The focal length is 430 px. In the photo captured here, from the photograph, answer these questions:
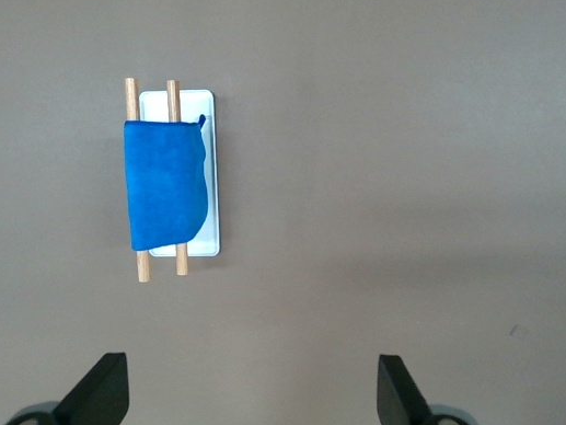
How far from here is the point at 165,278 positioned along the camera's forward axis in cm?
64.5

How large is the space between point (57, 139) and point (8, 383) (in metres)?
0.404

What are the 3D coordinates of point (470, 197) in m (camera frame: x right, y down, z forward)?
(0.273, -0.021, 0.619)

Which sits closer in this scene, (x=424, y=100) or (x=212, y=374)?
(x=424, y=100)

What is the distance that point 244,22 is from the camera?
59.6 centimetres

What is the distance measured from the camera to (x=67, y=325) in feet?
2.158

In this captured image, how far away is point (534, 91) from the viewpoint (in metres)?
0.599

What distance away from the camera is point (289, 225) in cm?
63.0

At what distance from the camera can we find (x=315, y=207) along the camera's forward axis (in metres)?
0.626

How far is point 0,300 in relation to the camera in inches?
25.78

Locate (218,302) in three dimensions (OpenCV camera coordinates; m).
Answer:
(-0.099, 0.139, 0.648)

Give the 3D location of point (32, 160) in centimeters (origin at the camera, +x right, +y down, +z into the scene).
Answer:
(-37.4, -7.7, 62.7)

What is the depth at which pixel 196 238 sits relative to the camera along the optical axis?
0.629 meters

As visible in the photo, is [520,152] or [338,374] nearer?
[520,152]

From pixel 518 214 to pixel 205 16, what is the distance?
532 millimetres

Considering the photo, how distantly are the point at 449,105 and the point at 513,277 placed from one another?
0.897 feet

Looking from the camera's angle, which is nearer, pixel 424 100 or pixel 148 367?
pixel 424 100

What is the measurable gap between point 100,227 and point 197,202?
19.4 cm

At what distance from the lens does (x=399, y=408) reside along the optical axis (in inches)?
4.78

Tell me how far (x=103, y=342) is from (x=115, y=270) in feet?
0.395

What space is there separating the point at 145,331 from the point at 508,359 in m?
0.565
